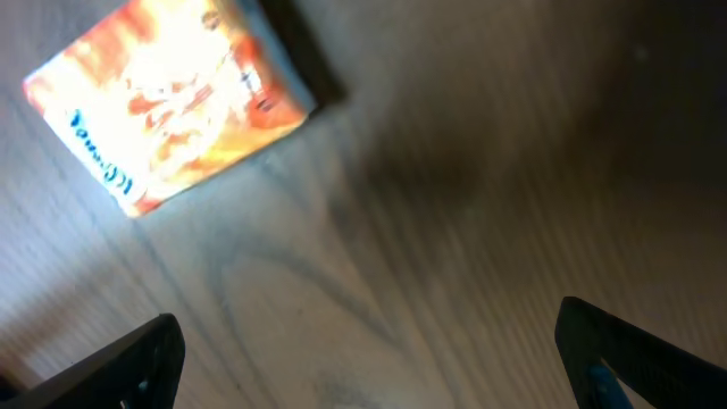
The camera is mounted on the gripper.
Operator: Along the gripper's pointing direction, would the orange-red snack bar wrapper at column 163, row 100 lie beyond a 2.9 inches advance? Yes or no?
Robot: No
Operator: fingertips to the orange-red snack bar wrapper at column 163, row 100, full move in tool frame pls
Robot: Left: 6 centimeters, then up: 5 centimeters, then forward: 4 centimeters
